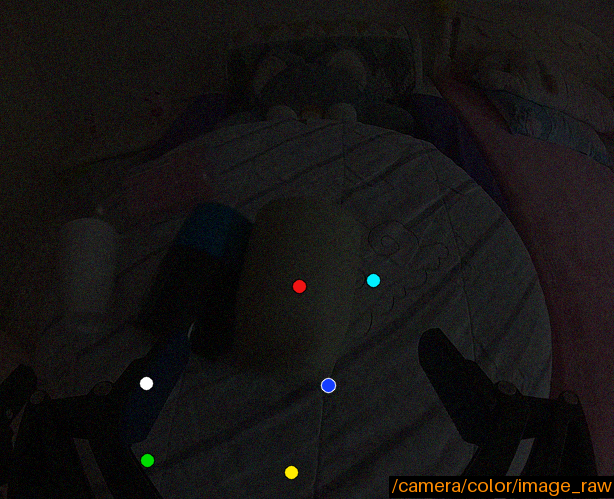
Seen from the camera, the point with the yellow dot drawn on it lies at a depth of 133 millimeters.
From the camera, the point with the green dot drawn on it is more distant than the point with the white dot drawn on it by 63 millimeters.
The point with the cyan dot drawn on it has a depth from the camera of 212 millimeters.
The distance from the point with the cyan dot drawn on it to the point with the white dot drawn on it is 178 millimeters.
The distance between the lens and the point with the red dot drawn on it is 146 millimeters.
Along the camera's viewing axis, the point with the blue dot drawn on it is 168 millimeters out.
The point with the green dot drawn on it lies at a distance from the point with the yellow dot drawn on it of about 109 millimeters.
